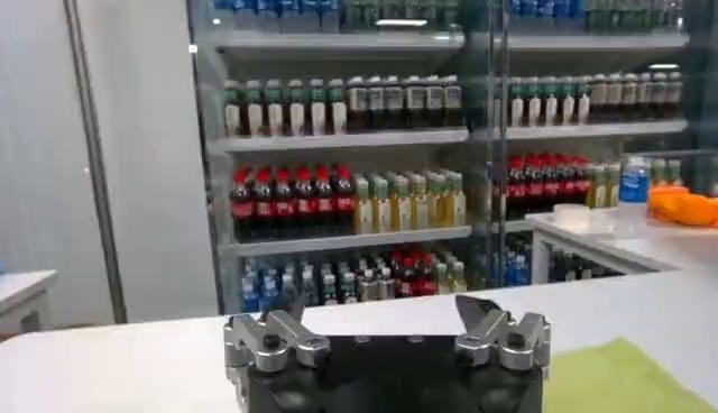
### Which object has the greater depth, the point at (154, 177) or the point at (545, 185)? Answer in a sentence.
Measured from the camera, the farther of the point at (154, 177) and the point at (545, 185) is the point at (154, 177).

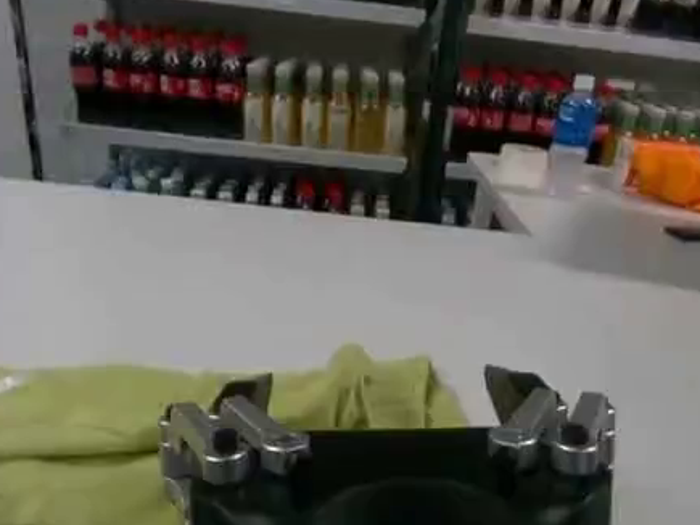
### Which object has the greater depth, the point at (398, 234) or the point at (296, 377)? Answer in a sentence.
Measured from the camera, the farther of the point at (398, 234) and the point at (296, 377) is the point at (398, 234).

